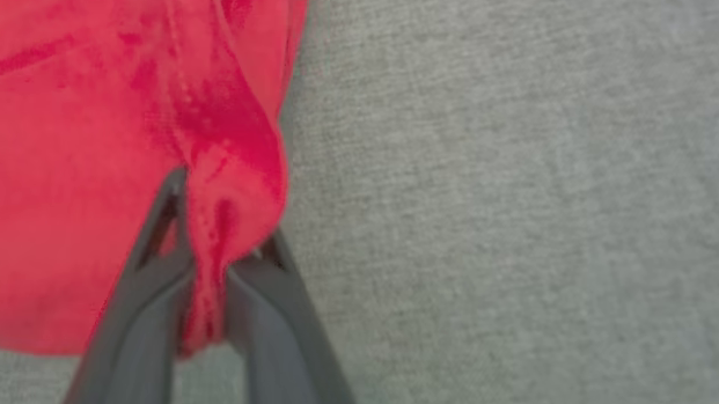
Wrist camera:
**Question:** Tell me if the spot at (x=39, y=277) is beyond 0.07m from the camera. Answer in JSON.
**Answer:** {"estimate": true}

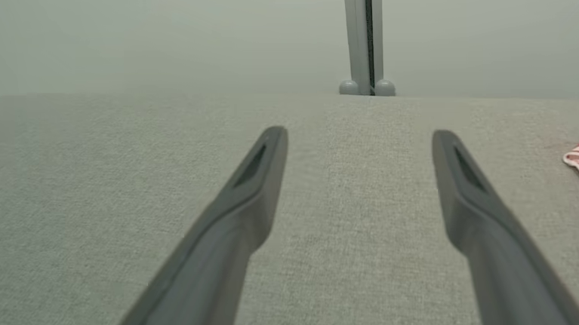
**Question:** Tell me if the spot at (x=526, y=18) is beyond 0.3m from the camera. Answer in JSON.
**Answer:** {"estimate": true}

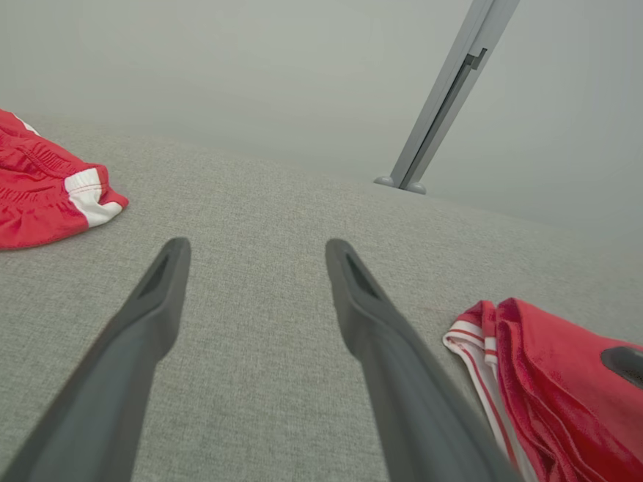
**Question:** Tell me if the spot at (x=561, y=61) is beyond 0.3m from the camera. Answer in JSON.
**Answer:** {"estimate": true}

